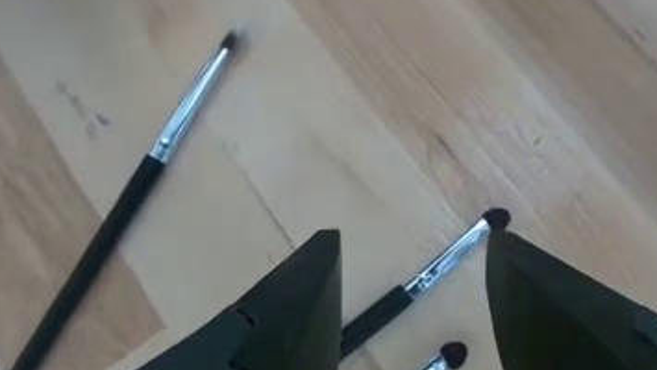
**Estimate how far the longer brush seen at (117, 219) sits to the left or right of the gripper tips.
[a] left: 8.2 centimeters [b] right: 8.2 centimeters**
a

**How far off is the longer brush seen at (117, 219) from whoever took this picture?
[a] 11.9 centimeters [b] 27.4 centimeters [c] 7.8 centimeters [d] 18.0 centimeters**
d

